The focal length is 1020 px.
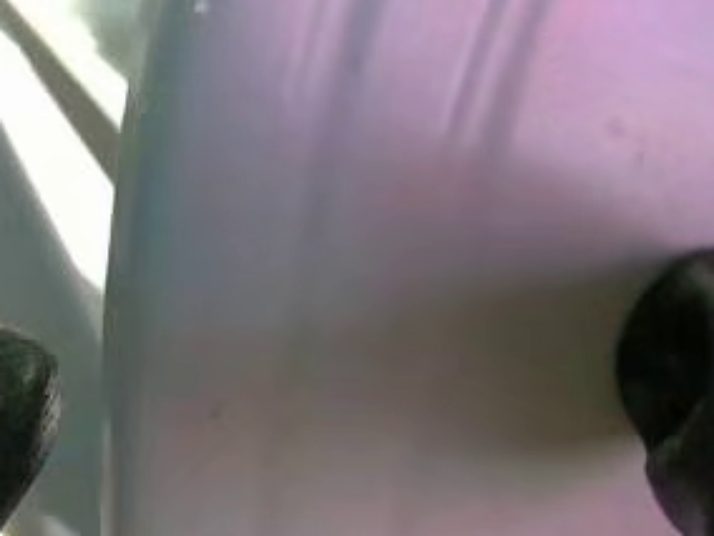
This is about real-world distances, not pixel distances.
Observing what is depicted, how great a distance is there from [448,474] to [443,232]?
1.05 inches

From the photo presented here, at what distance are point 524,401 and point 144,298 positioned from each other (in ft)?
0.130

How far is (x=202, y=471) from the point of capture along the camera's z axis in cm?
9.7

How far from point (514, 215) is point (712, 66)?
0.077ft

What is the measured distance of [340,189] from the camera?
90mm

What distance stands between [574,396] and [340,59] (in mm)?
42

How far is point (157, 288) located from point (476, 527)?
0.045 m

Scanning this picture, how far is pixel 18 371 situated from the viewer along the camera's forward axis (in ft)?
0.314

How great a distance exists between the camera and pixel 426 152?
91mm

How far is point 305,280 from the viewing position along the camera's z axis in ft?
0.305

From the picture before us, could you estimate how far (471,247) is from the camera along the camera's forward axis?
3.78 inches

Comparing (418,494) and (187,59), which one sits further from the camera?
(418,494)

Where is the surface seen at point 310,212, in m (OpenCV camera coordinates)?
(-0.004, -0.005, 0.090)

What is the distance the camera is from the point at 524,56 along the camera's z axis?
0.301ft

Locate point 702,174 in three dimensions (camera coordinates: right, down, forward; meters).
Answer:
(0.033, -0.009, 0.103)

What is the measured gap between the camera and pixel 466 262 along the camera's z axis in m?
0.096

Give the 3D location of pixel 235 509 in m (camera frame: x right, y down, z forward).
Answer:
(-0.012, 0.024, 0.100)

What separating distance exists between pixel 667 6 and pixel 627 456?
45 mm

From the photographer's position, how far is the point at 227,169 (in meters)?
0.087
